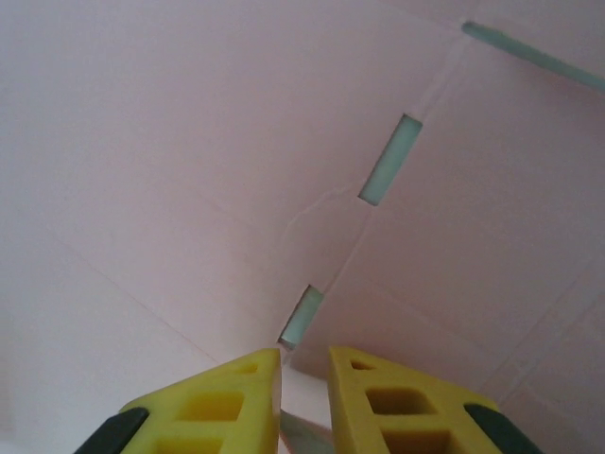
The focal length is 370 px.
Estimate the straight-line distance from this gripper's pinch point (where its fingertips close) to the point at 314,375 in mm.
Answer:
8

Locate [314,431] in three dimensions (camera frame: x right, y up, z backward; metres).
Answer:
(0.004, -0.056, -0.101)

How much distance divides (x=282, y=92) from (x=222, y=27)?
22 millimetres

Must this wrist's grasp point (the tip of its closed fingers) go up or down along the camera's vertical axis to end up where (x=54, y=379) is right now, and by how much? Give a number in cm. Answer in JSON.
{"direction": "down", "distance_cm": 2.3}

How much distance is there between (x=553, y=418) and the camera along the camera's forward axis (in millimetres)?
79

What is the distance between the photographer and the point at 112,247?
117 mm

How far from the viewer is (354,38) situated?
0.079m

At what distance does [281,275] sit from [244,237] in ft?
0.046

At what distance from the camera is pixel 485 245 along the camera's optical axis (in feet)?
0.254

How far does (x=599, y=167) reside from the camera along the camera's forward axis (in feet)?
0.222

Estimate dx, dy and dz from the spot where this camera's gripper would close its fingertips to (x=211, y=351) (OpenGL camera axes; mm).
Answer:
(-27, -1, -17)

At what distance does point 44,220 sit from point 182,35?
81 mm

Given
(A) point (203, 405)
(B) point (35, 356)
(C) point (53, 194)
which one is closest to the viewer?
(A) point (203, 405)

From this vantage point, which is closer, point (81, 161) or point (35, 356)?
point (81, 161)

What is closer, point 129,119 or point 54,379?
point 129,119

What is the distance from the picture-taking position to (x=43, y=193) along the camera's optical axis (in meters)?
0.124

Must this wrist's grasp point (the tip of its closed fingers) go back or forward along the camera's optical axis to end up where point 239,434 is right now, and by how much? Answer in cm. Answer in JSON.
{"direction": "back", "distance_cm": 3.6}

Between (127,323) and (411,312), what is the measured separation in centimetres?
9.0

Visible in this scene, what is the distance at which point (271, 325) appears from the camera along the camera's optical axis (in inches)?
3.95

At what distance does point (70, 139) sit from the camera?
4.50 inches

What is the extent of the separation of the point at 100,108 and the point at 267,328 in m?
0.080

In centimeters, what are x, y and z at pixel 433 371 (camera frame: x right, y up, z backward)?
(3.2, -3.3, -8.6)

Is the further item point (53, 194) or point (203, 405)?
point (53, 194)

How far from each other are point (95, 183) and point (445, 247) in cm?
10.2

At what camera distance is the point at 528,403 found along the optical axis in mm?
80

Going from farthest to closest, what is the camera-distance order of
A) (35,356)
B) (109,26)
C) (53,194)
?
1. (35,356)
2. (53,194)
3. (109,26)

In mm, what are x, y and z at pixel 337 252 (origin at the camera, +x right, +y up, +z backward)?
(10, -6, -90)
